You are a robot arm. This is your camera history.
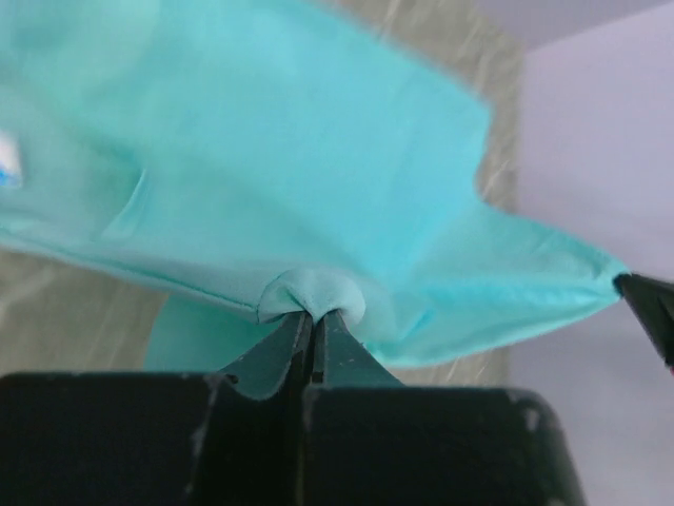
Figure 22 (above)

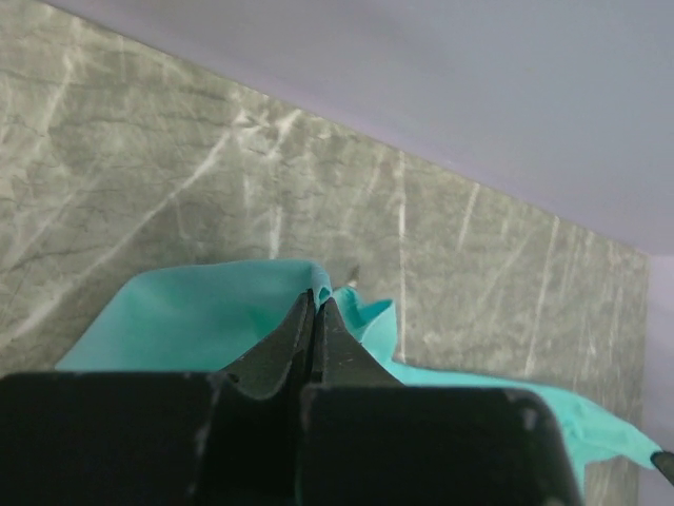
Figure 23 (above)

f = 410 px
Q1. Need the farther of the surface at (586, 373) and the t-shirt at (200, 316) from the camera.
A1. surface at (586, 373)

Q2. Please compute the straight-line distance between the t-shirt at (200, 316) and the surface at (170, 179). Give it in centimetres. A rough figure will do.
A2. 7

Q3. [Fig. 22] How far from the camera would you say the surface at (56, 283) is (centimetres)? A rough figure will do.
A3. 28

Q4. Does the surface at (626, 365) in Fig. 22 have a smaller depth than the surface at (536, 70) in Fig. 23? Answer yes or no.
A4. no

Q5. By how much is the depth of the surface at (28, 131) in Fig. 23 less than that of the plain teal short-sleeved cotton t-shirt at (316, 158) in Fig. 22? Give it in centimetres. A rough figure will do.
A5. 25

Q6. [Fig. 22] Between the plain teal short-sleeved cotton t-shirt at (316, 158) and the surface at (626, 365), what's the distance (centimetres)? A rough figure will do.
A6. 58

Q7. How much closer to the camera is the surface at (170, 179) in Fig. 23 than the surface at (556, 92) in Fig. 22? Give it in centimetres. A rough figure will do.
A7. 53

